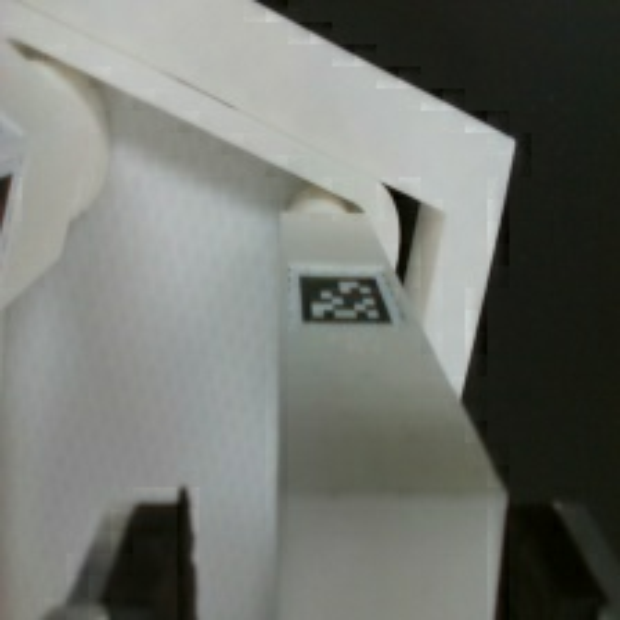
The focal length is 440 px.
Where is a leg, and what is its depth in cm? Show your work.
Position in the image: (333, 416)
Endpoints: (283, 408), (463, 410)
Apparent span = sqrt((463 - 283)^2 + (410 - 408)^2) = 180 px
True span ≈ 3.0 cm
Distance = focal length * true span / apparent span = 440 * 3.0 / 180 = 7.3 cm
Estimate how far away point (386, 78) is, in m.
0.150
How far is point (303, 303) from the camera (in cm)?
10.1
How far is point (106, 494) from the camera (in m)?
0.198
